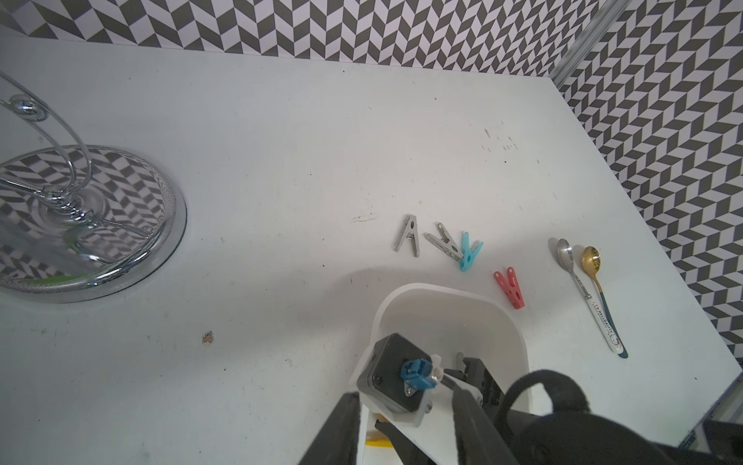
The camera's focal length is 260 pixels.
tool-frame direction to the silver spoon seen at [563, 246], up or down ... down
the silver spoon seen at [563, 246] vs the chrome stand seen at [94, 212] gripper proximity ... the chrome stand
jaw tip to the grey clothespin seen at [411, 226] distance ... 282 mm
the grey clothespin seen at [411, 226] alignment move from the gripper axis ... right 27 mm, down 51 mm
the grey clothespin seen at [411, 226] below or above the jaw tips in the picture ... above
